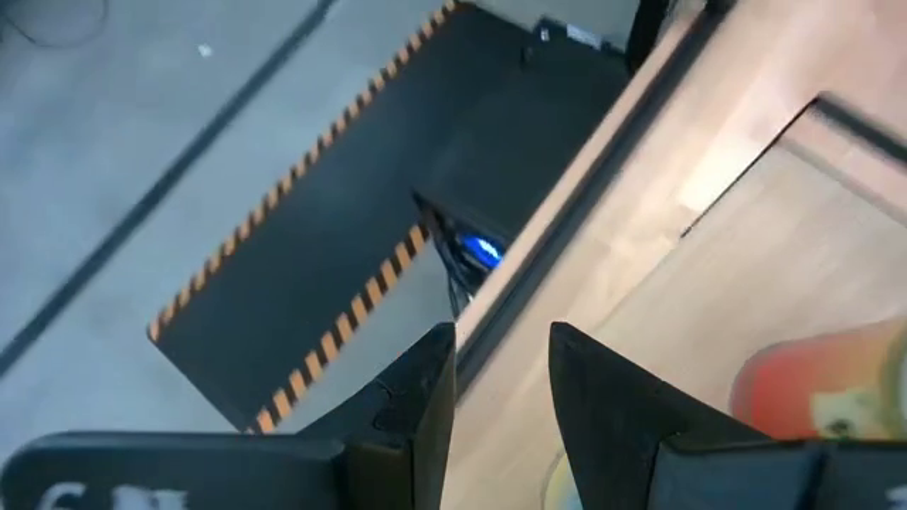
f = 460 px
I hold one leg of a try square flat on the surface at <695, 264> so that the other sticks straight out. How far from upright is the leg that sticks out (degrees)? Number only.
0
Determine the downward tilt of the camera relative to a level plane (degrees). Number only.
70
